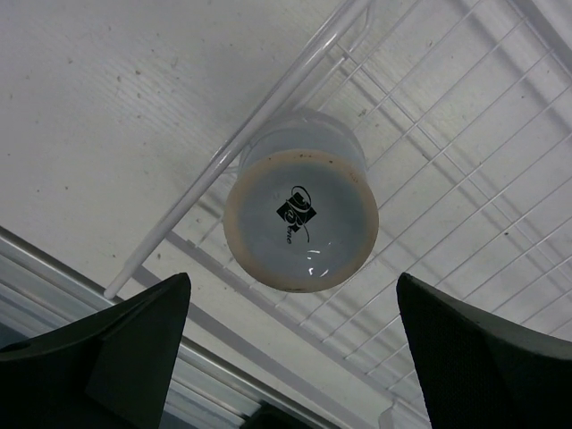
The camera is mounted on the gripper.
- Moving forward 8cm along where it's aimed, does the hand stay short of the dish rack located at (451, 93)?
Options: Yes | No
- Yes
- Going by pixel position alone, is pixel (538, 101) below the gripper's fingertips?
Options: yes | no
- no
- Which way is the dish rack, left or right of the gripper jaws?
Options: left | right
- right
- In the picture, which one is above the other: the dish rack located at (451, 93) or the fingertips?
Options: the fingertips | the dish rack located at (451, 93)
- the dish rack located at (451, 93)
